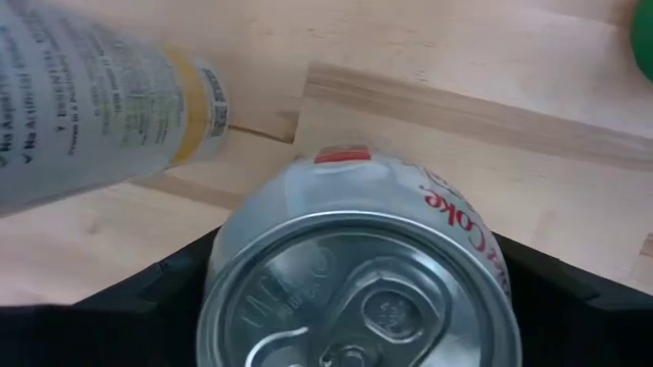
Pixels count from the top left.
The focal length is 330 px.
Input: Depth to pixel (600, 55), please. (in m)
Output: 0.151 m
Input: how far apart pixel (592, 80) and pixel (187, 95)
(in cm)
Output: 18.2 cm
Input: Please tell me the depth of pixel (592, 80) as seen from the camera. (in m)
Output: 0.153 m
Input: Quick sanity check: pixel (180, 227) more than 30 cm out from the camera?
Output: No
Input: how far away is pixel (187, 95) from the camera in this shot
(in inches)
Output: 5.2 in
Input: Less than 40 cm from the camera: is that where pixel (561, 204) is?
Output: Yes
